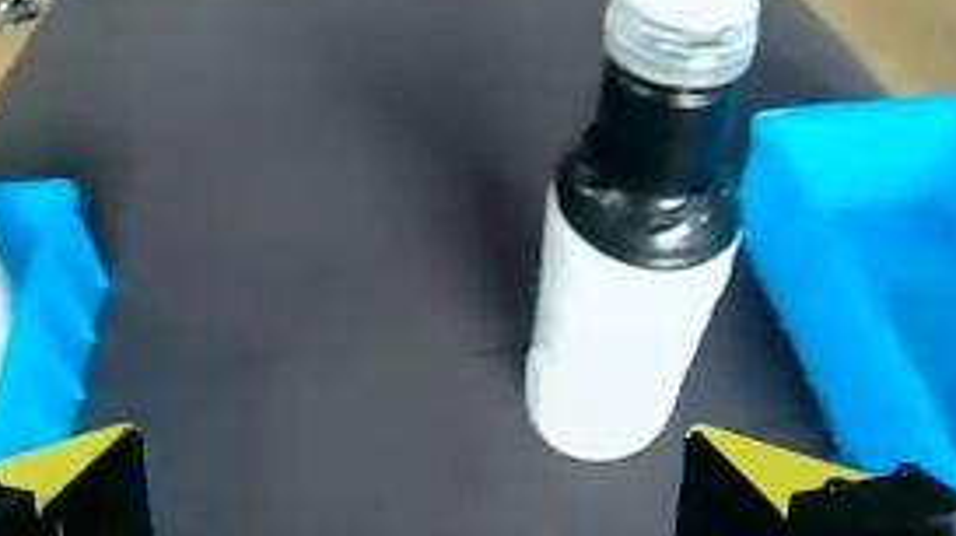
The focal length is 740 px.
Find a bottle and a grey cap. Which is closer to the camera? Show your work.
Bottle: at (639, 239), depth ≈ 20.7 cm
Grey cap: at (684, 12), depth ≈ 17.5 cm
Compare the depths: 17.5 < 20.7
Closer: grey cap
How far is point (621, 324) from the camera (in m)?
0.23
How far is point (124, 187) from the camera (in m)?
0.43
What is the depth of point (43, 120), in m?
0.48
